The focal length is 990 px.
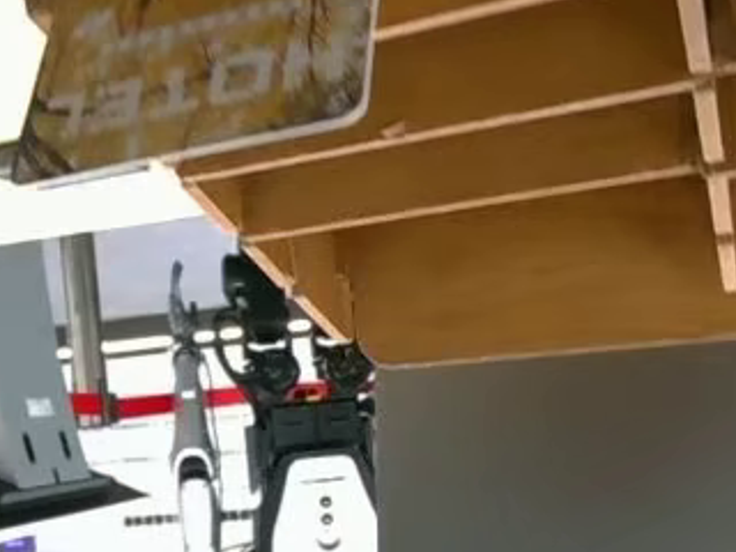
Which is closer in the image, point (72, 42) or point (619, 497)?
point (72, 42)

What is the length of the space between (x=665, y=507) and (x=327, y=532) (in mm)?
2084

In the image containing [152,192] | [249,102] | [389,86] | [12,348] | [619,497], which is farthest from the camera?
[12,348]

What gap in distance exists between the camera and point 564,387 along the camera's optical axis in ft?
1.195

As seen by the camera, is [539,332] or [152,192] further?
[152,192]

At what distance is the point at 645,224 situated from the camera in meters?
0.257

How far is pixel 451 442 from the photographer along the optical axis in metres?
0.367

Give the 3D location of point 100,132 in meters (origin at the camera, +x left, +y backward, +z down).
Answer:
(0.039, -0.150, -0.021)

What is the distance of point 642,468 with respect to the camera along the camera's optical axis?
35.0cm

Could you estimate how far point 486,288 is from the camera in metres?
0.267

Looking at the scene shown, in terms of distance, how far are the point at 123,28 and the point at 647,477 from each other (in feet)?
0.851

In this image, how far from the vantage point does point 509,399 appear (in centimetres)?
36.7

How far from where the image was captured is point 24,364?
5.272ft

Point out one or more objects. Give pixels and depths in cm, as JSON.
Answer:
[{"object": "room key card printed HOTEL", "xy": [203, 44], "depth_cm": 15.1}]

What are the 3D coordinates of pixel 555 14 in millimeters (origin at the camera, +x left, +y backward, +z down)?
(-35, -190, -48)

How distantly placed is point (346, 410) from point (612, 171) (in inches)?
89.31

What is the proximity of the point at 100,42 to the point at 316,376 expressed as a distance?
2.362 m

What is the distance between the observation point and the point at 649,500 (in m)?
0.346
